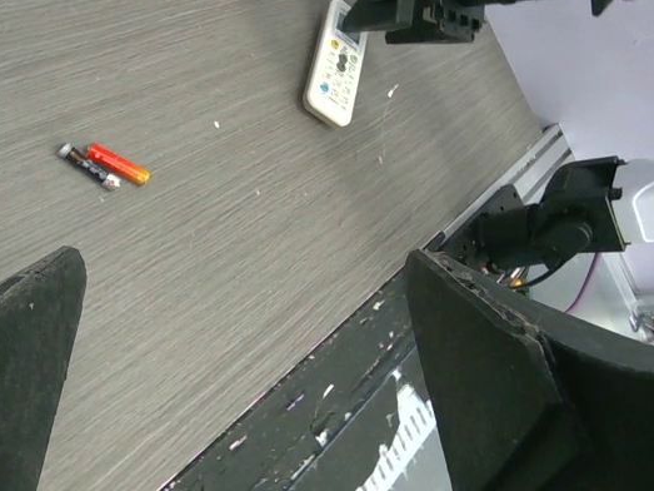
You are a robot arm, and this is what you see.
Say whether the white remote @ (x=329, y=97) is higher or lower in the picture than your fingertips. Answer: Higher.
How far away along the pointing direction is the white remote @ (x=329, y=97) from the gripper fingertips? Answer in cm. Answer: About 28.8 centimetres.
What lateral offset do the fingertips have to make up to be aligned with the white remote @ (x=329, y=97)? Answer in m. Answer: 0.061 metres right.
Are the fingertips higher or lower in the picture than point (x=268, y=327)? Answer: Higher.
